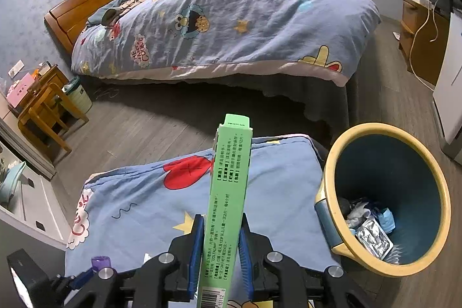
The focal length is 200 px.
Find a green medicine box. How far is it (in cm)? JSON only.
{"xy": [232, 141], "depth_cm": 10.1}
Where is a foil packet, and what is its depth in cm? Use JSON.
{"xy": [370, 233], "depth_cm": 32.2}
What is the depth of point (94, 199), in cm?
36.4
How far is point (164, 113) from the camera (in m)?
0.884
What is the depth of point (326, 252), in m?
0.221
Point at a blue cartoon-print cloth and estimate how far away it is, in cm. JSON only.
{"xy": [130, 212], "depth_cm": 34.2}
